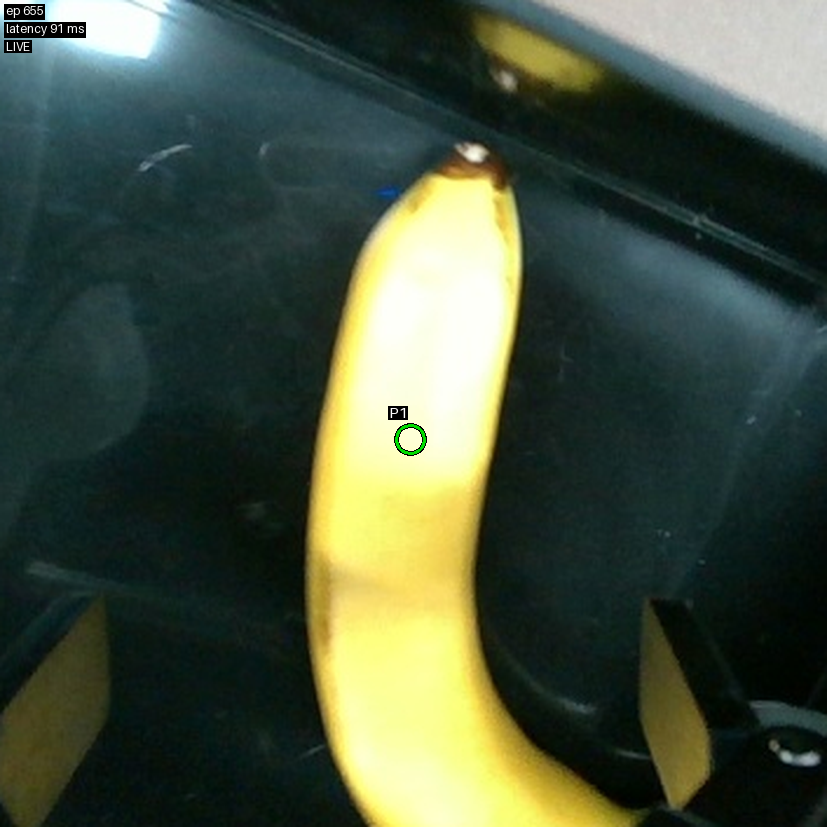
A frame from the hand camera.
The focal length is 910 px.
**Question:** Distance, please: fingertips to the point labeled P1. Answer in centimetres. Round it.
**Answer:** 4 cm.

